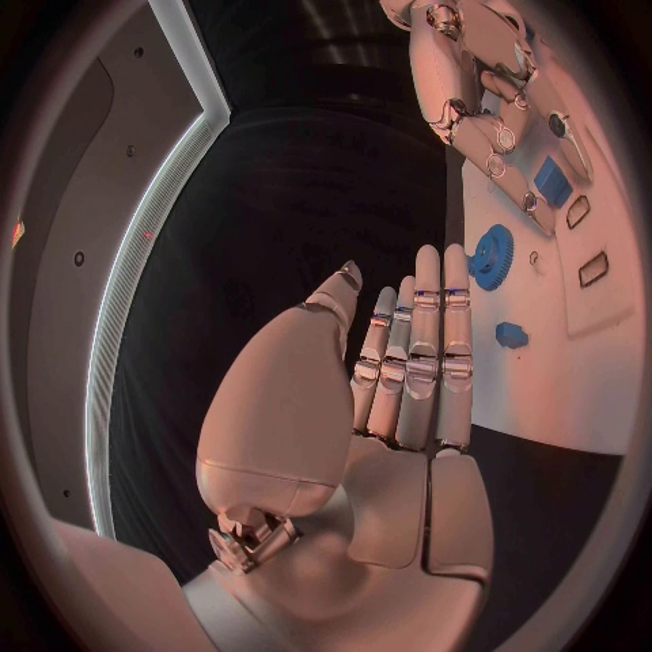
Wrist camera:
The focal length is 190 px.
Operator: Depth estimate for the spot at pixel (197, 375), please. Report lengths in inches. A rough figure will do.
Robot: 24 inches or so.
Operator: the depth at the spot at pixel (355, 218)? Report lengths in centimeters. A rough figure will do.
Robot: Depth: 63 centimeters.
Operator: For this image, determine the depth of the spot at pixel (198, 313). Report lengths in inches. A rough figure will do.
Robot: Approximately 26 inches.
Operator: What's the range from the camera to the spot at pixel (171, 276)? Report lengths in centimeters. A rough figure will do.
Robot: Looks like 72 centimeters.
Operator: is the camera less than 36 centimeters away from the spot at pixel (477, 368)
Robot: Yes
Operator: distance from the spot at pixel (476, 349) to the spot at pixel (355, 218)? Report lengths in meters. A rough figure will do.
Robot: Looks like 0.58 meters.
